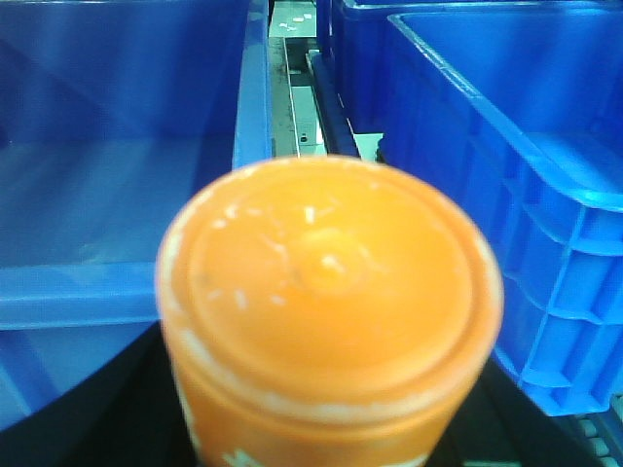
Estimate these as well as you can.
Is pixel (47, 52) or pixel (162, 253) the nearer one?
Pixel (162, 253).
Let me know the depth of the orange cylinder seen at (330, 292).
7.3 cm.
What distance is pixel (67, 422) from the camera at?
6.9 cm.
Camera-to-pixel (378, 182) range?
8.9 cm.
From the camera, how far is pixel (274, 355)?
6.7 cm.
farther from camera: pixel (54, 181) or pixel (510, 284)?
Pixel (54, 181).
